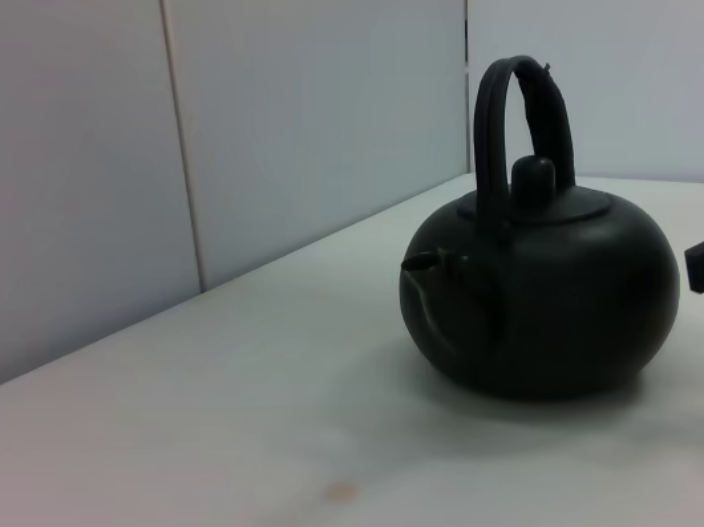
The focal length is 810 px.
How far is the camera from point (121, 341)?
0.493m

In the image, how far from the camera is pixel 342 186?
0.680 meters

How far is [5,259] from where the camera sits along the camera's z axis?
44.6 cm

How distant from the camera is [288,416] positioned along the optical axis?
1.269ft

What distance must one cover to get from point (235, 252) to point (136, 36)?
0.167 meters

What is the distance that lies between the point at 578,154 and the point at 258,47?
1.187ft

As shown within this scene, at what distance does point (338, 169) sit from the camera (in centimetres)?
67.1

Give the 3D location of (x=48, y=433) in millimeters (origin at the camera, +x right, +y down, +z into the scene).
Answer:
(-145, 81, 390)

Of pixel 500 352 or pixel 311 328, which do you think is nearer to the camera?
pixel 500 352

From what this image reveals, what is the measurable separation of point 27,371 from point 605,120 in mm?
554

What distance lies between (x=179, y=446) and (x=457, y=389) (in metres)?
0.135

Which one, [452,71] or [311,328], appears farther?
[452,71]

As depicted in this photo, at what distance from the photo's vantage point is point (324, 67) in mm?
635

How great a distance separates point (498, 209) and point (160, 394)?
19.7 cm

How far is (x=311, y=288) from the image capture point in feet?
1.823

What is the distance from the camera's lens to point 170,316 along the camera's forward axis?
0.526 m

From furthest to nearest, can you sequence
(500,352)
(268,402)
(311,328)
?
(311,328), (268,402), (500,352)

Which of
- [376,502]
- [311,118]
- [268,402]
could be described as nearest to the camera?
[376,502]

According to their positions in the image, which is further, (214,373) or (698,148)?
(698,148)

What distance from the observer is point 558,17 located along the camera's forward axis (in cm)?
75.7

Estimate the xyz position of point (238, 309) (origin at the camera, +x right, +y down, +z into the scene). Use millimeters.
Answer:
(-74, 30, 527)

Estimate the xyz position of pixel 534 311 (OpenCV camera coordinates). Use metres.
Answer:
(0.080, 0.021, 0.352)

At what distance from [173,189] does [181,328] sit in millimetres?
94
